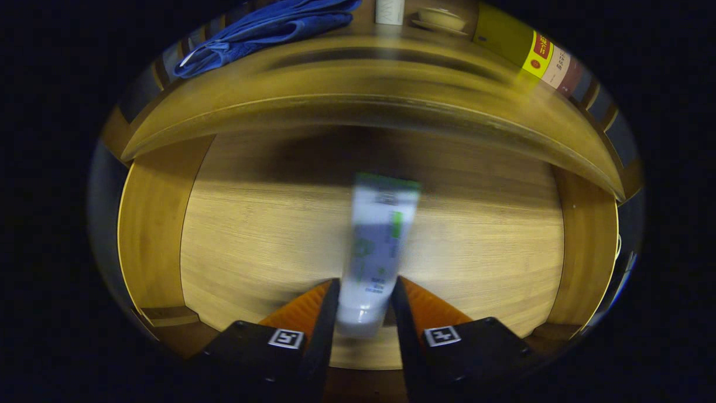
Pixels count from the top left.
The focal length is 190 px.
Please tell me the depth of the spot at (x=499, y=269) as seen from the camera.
5.5 inches

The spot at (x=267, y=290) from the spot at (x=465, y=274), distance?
7.4 inches

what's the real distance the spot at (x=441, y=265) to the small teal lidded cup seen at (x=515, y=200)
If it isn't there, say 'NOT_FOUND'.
NOT_FOUND

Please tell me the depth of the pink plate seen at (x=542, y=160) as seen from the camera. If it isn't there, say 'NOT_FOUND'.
NOT_FOUND

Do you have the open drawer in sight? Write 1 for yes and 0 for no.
1

